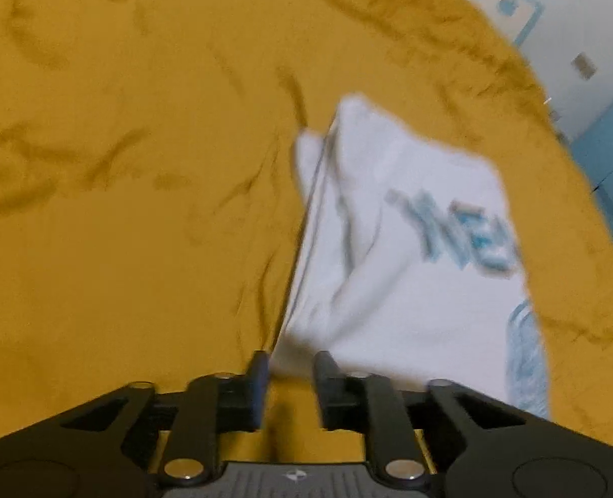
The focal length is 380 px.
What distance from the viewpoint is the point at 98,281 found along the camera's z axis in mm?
165

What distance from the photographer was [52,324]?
0.14m

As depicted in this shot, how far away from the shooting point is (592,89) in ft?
5.22

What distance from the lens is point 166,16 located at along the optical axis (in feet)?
1.21

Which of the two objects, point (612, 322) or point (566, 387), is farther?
point (612, 322)

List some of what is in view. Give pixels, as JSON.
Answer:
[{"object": "shirt", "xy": [393, 275]}]

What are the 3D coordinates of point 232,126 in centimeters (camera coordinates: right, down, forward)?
(-5.9, -10.0, 29.0)

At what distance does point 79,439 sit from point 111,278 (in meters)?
0.12

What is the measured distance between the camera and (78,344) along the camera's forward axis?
142 millimetres

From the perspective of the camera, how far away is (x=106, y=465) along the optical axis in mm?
53

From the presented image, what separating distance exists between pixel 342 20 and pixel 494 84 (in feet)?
1.79

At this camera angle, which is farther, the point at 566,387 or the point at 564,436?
the point at 566,387

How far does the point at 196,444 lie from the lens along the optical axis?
0.07m

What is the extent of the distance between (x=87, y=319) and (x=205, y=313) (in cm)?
6.1

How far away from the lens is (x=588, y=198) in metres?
0.82

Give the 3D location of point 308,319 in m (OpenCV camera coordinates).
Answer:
(0.001, 0.034, 0.178)

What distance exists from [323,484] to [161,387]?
115mm

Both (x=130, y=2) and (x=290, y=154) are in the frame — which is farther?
(x=130, y=2)
